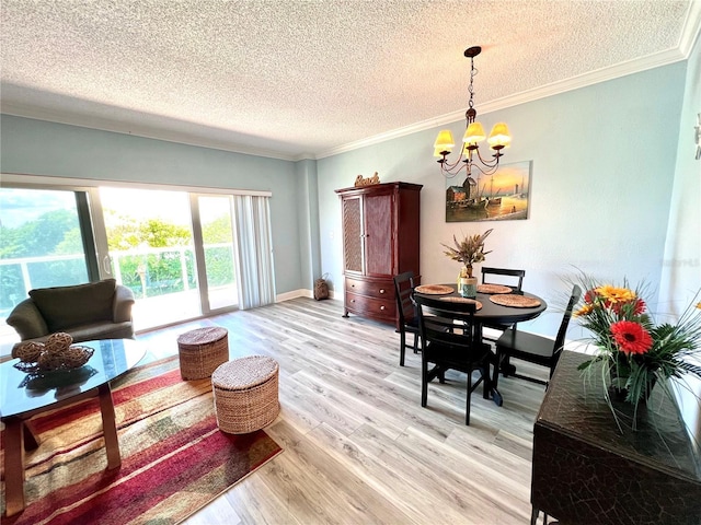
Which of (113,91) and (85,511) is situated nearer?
(85,511)

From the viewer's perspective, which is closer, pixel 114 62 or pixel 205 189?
pixel 114 62

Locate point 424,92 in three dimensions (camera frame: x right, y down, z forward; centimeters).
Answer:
(74, -171, 279)

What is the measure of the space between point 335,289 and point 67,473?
13.1 ft

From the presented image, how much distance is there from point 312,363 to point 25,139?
3.79 meters

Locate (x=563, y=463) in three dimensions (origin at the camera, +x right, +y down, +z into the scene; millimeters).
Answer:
(769, 725, 1003)

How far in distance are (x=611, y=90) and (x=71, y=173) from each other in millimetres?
5586

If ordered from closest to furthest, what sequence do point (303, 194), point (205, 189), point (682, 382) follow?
point (682, 382), point (205, 189), point (303, 194)

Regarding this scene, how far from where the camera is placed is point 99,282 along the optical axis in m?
3.13

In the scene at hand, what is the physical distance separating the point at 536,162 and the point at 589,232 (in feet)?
2.86

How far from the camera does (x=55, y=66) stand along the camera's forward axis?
2164mm

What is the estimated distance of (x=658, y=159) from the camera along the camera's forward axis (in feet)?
7.68

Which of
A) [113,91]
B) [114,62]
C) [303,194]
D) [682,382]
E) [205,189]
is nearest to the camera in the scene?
[682,382]

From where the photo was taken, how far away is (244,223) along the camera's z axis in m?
4.66

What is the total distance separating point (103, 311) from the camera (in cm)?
308

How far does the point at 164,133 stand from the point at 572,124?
15.7 feet

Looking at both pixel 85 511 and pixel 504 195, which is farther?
pixel 504 195

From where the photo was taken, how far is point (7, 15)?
5.36ft

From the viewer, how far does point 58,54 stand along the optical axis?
2.02 m

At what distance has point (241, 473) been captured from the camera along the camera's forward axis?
5.26 ft

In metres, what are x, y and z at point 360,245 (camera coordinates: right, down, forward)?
(0.15, -0.24, 4.00)

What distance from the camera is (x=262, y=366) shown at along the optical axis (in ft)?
6.77

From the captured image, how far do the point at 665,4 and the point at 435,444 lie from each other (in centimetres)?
310
